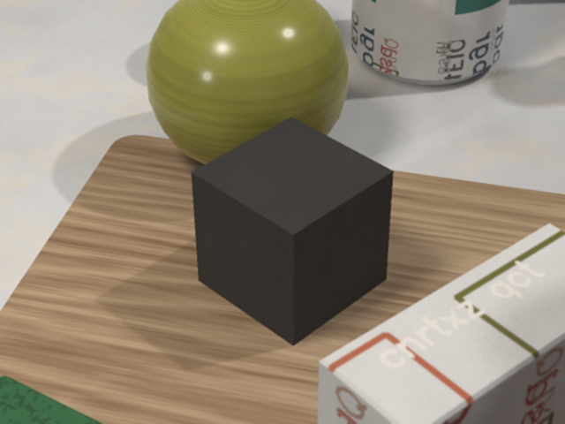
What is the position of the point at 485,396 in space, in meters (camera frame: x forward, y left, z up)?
(0.233, -0.042, -0.038)

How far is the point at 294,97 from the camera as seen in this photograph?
0.405 meters

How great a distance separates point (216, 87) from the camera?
1.313 ft

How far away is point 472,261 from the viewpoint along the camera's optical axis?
1.322ft

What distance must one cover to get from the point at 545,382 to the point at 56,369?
0.173 meters

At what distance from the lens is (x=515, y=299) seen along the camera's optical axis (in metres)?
0.254

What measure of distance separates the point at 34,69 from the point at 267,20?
0.155 m

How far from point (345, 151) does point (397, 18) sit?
4.89 inches

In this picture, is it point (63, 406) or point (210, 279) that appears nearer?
point (63, 406)

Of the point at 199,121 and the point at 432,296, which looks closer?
the point at 432,296

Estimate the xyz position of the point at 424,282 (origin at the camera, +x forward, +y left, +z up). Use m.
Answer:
(0.394, -0.050, -0.025)

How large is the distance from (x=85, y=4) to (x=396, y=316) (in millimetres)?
362

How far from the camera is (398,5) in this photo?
0.476 meters

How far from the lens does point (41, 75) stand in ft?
1.674

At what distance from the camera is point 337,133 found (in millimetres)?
471

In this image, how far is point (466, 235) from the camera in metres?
0.415

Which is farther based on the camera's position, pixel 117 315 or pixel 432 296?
pixel 117 315
